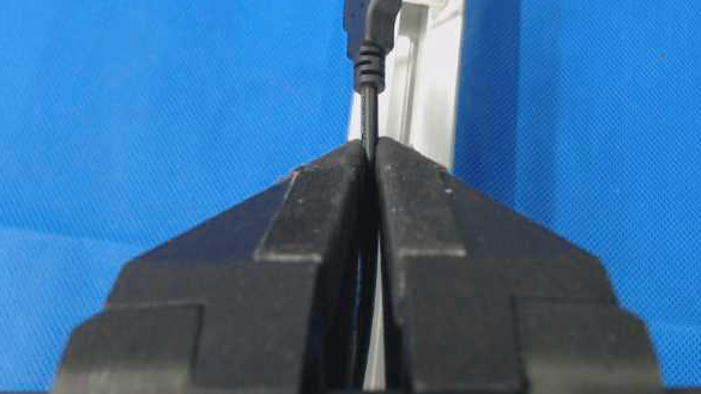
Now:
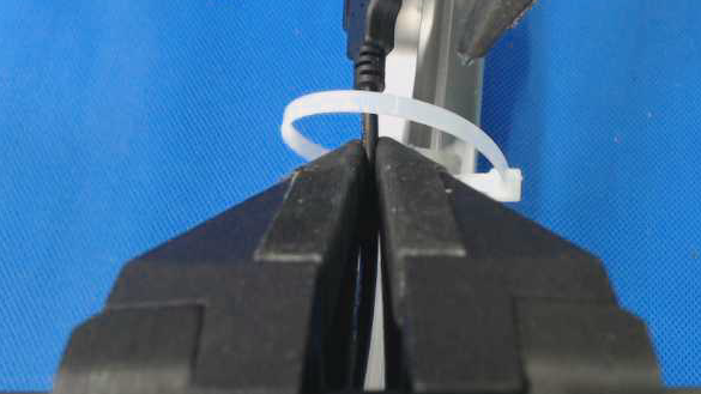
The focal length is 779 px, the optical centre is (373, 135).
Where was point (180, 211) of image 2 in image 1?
[211, 20]
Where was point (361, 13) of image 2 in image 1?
on the gripper
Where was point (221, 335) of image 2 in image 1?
on the gripper
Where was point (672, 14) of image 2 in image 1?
out of view
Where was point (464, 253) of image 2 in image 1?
on the gripper
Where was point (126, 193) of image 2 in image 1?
[163, 6]
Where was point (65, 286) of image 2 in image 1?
[112, 80]
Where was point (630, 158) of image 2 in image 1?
out of view
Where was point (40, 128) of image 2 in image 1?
out of view
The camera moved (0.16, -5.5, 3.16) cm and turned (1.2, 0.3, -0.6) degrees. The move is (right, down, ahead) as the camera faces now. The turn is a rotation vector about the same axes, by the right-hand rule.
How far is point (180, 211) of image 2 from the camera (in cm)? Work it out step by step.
In image 1: (211, 20)
Lens distortion: small
Without the rotation = (211, 20) rotated by (-1.2, -0.3, 0.6) degrees = (208, 35)
Parallax in y = 35 − 211 = -176 px
Pixels from centre = 35 − 135 = -100 px
Depth = (focal length × move down − pixels from centre × move ahead) / parallax = (779 × (-5.5) − (-100) × 3.16) / (-176) = (-4284.5 − (-316)) / (-176) = -3968.5 / (-176) = 22.5 cm
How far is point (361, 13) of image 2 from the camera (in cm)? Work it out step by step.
In image 1: it moves with the camera, so can't triangulate
Depth by eye ≈ 17.0 cm
